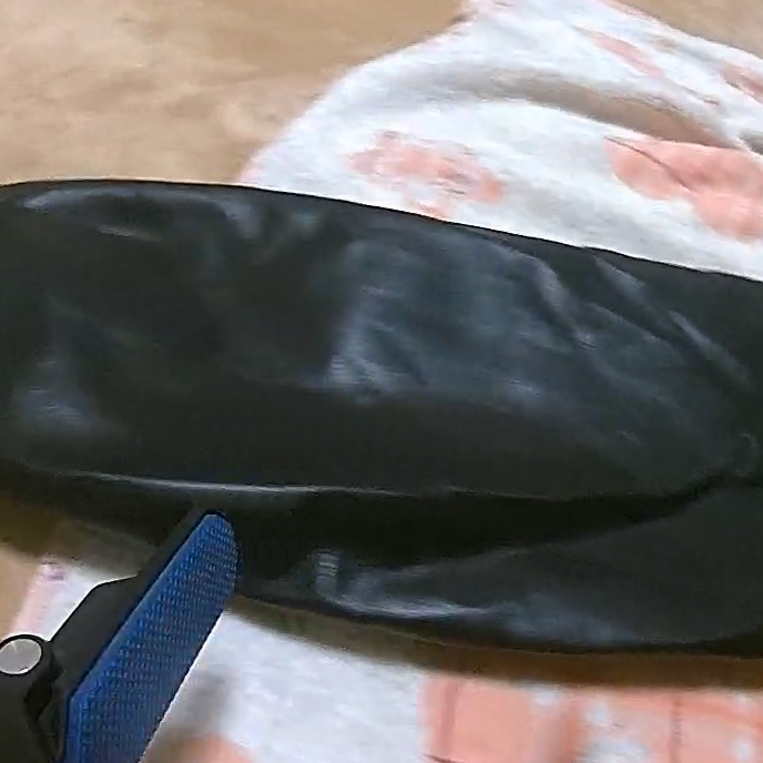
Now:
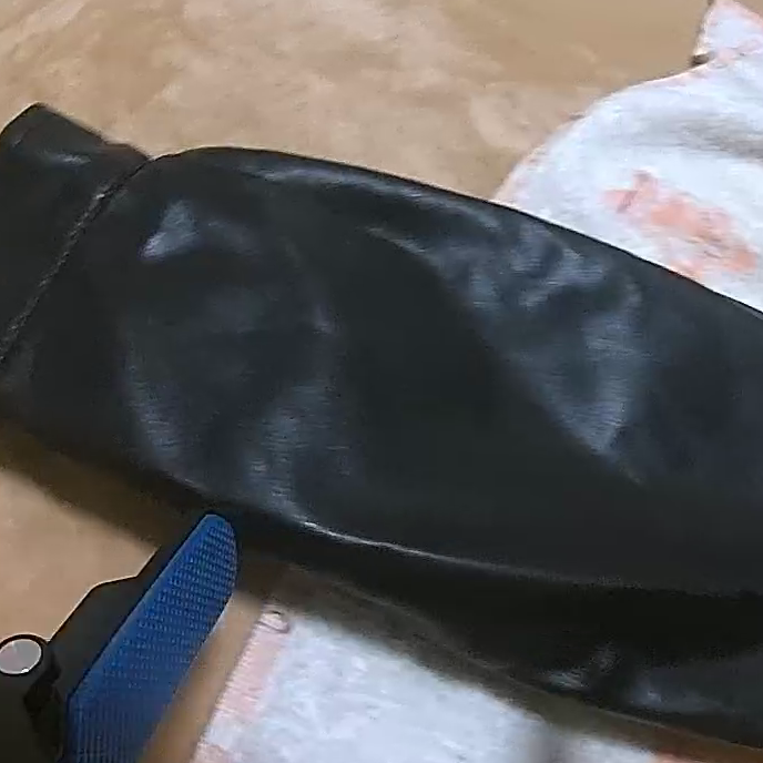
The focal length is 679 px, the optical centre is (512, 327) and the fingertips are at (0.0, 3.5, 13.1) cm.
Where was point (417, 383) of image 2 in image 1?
[144, 346]
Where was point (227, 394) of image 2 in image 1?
out of view
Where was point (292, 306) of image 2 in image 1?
[36, 301]
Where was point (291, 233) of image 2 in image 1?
[36, 243]
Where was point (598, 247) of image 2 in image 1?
[327, 205]
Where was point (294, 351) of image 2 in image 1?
[41, 337]
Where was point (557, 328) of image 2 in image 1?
[282, 281]
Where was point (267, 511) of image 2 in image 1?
[27, 471]
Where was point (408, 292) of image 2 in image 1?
[142, 272]
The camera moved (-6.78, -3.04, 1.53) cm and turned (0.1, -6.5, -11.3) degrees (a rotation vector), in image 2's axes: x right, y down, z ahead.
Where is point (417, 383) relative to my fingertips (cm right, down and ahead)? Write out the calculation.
In image 1: (144, 346)
Lens distortion: too large to triangulate
Depth: about 18.6 cm
Right of the camera = (x - centre x) * depth / focal length = (417 - 512) * 18.6 / 679 = -2.6 cm
Down from the camera = (y - centre y) * depth / focal length = (383 - 327) * 18.6 / 679 = 1.5 cm
Offset = (right, down, depth) - fingertips = (-2.6, 1.5, 18.6) - (0.0, 3.5, 13.1) = (-2.6, -2.0, 5.5) cm
Between the fingers? no
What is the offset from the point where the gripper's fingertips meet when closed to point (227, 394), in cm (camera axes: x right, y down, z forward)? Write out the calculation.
In image 1: out of view, so can't triangulate
Depth: about 15.6 cm
Right of the camera: about -7.0 cm
Down from the camera: about 1.7 cm
Offset = (right, down, depth) - fingertips = (-7.0, 1.7, 15.6) - (0.0, 3.5, 13.1) = (-7.0, -1.8, 2.5) cm
Between the fingers? no
